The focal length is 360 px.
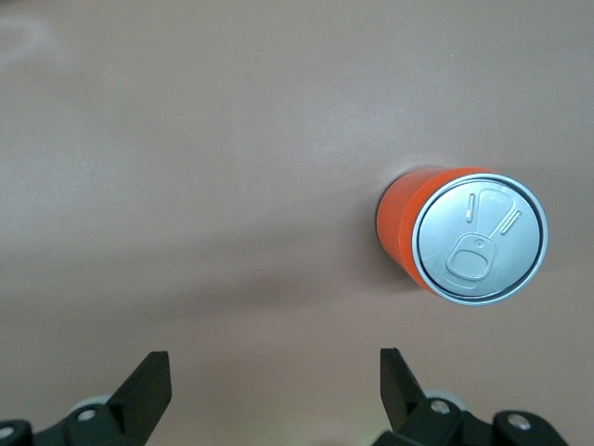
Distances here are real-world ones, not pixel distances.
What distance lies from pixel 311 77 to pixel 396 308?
44.3cm

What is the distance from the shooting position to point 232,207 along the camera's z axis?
2.161ft

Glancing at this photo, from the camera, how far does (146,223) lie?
2.199 feet

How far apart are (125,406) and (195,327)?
2.012 feet

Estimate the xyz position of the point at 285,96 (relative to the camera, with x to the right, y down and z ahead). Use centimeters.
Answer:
(-2.4, -22.4, 62.7)

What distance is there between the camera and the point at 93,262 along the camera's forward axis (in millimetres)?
686

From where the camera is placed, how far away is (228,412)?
2.348 feet

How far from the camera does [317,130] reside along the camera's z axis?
0.632m

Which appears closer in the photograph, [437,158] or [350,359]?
[437,158]

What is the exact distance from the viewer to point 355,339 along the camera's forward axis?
0.682 m

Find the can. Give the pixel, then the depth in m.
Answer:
[464, 238], 0.440 m

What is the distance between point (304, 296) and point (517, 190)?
0.394 metres

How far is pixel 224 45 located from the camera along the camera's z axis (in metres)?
0.620

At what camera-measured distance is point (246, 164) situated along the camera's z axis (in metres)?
0.647

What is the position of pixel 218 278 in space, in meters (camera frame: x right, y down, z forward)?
(-0.152, 0.102, 0.678)

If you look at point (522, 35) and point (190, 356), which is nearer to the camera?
point (522, 35)

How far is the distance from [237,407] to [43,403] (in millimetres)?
404

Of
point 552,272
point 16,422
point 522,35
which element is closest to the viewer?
point 16,422
